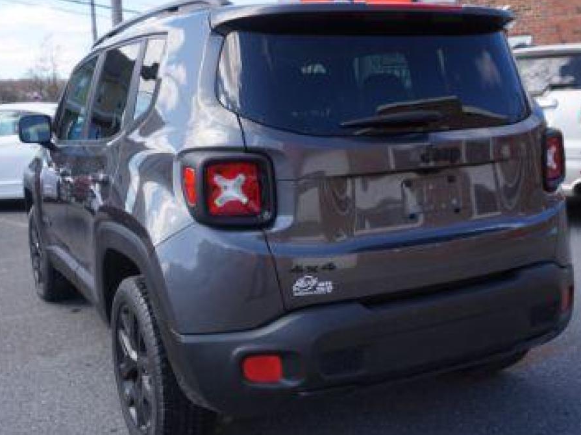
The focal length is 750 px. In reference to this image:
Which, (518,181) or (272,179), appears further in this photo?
(518,181)

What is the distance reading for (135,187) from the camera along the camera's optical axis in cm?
294

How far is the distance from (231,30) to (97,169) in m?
1.14

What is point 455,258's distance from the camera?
2734 millimetres

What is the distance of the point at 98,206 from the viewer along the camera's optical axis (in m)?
3.43

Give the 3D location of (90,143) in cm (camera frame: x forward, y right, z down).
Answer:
(369, -99, -37)

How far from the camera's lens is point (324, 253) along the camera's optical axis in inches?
98.3

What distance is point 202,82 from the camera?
8.82 feet

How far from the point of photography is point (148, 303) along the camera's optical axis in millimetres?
2863

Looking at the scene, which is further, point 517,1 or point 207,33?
point 517,1

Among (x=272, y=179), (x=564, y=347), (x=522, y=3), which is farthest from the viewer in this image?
(x=522, y=3)

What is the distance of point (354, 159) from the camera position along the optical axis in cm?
257

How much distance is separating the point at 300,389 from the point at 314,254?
451 mm

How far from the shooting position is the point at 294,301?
248 cm

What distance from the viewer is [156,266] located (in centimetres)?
267

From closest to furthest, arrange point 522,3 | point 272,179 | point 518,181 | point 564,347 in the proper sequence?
1. point 272,179
2. point 518,181
3. point 564,347
4. point 522,3

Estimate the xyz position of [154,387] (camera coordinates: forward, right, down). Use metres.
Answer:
(2.85, -0.52, 0.65)

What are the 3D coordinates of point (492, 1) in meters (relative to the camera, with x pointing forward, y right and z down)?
(15.85, 4.24, -4.54)

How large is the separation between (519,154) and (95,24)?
4005 cm

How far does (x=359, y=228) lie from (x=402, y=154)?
311mm

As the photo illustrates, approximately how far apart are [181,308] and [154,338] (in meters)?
0.30

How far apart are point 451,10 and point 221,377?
166cm

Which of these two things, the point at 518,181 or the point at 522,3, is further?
the point at 522,3
